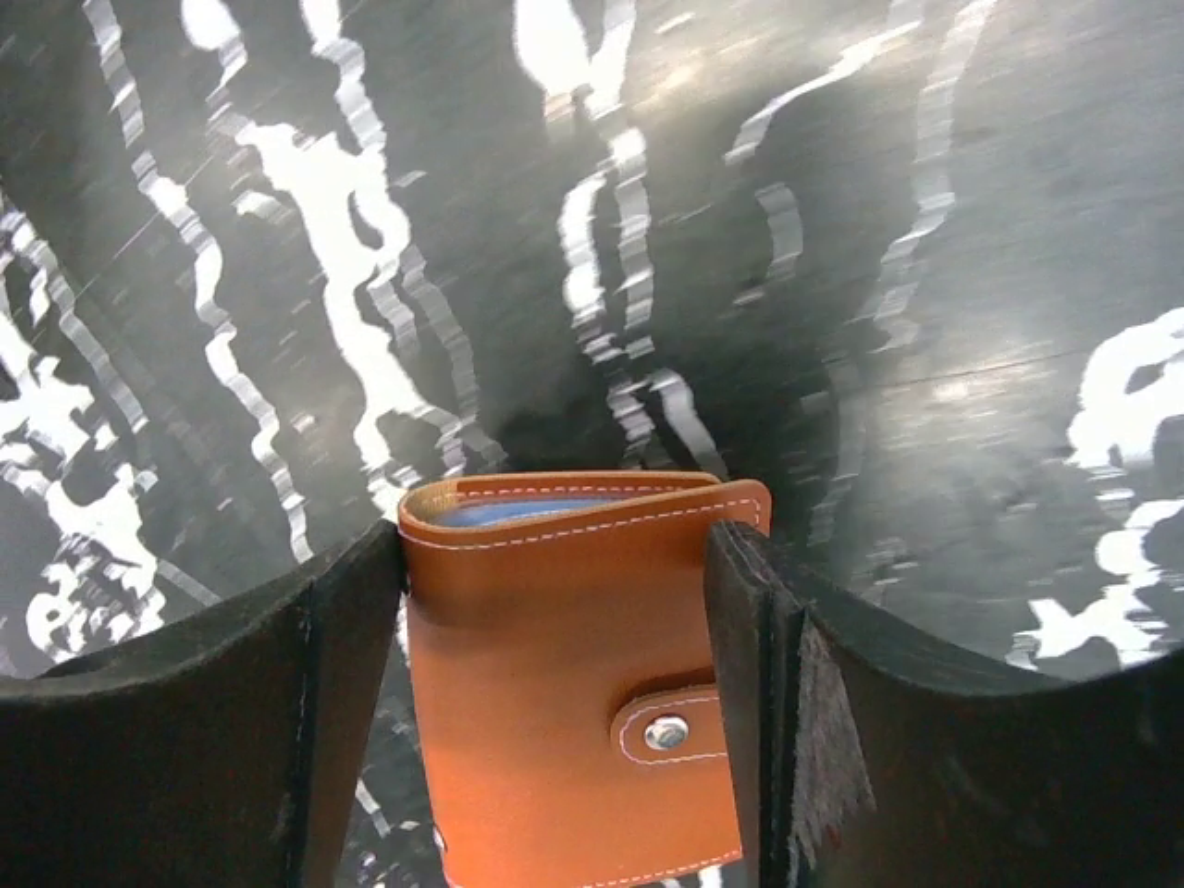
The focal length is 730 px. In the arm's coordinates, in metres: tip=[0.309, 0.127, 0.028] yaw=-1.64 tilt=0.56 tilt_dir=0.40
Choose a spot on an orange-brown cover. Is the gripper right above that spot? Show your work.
Orange-brown cover: pixel (557, 628)
Where the gripper would land: (553, 532)
Gap right in the picture ≈ 0.004 m
Gap up in the picture ≈ -0.014 m
Picture right, in the arm's axes = (cos(yaw), sin(yaw)) = (cos(-1.64), sin(-1.64)) = (-0.069, -0.998)
Picture up, in the arm's axes = (-sin(yaw), cos(yaw)) = (0.998, -0.069)
Move = gap right × picture right + gap up × picture up = 0.004 × (-0.069, -0.998) + (-0.014) × (0.998, -0.069) = (-0.014, -0.003) m
Target = tip + move = (0.309, 0.127) + (-0.014, -0.003) = (0.295, 0.124) m
Distance to move = √((-0.014)² + (-0.003)²) = 0.014 m
Lined up (within 0.02 m)? 0.014 < 0.02, so yes
